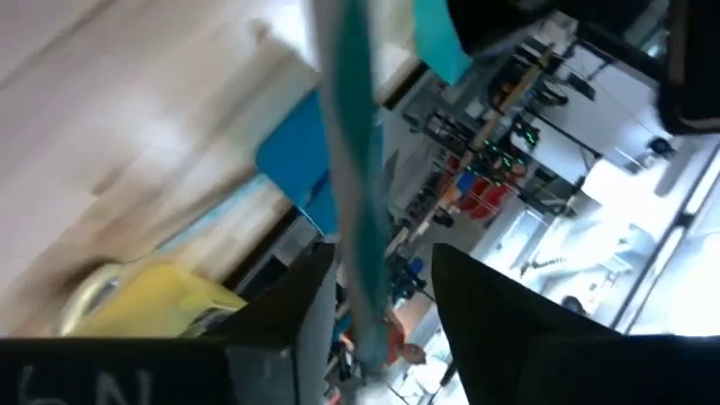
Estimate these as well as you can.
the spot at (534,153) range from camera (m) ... 3.72
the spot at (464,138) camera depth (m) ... 3.58
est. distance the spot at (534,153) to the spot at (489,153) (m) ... 0.57
